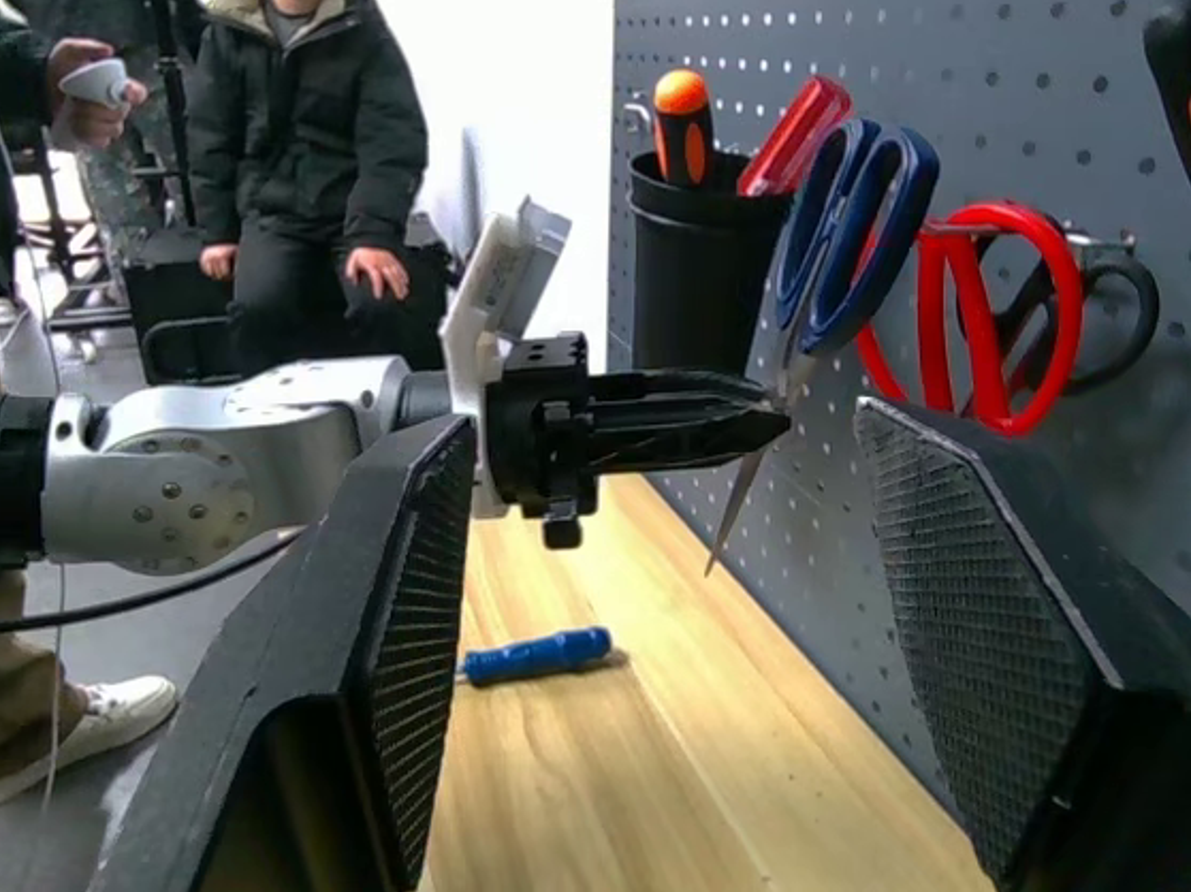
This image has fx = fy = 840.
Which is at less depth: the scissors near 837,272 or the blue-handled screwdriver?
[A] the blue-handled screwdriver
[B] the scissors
B
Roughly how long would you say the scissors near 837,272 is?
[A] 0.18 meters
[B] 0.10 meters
B
